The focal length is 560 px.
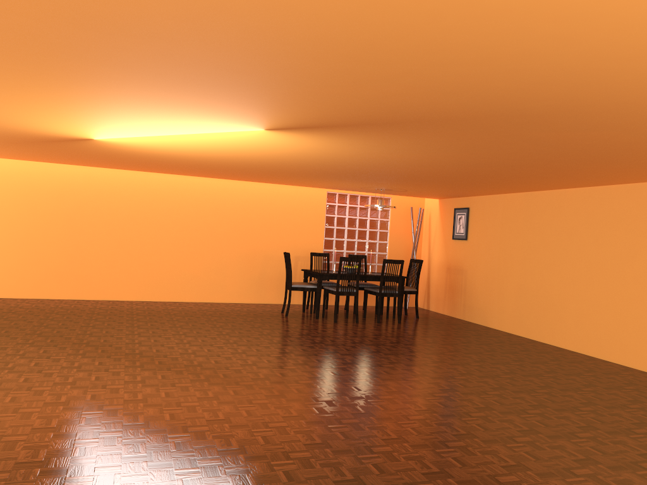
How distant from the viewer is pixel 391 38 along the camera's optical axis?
1.91m

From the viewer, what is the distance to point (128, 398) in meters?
3.30

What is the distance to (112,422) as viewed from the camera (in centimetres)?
289

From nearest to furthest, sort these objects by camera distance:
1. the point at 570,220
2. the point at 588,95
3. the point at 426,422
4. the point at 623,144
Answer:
1. the point at 588,95
2. the point at 426,422
3. the point at 623,144
4. the point at 570,220

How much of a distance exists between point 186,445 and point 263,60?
1781mm

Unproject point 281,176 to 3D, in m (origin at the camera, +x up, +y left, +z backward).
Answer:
(0.79, 0.50, -6.68)

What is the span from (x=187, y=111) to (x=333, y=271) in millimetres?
4465

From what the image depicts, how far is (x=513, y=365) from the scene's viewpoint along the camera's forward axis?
4948 mm

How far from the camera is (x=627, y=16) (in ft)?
5.30

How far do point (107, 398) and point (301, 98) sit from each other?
2.06 m

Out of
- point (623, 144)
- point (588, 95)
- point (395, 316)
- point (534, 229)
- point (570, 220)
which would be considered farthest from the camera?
point (395, 316)

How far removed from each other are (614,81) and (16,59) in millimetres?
2516

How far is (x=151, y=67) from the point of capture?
2.44 m

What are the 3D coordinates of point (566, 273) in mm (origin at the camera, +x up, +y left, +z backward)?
(-328, -2604, -6006)

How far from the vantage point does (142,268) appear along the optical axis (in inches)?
299

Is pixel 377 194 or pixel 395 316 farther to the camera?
pixel 377 194

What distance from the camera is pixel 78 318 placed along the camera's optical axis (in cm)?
593

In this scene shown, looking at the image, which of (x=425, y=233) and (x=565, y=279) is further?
(x=425, y=233)

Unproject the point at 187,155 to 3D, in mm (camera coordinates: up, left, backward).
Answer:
(823, 1280, -5269)

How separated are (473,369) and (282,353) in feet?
5.28

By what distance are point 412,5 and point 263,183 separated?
6.58 m

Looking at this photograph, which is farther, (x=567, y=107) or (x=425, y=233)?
(x=425, y=233)

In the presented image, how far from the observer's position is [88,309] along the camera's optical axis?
6561 millimetres
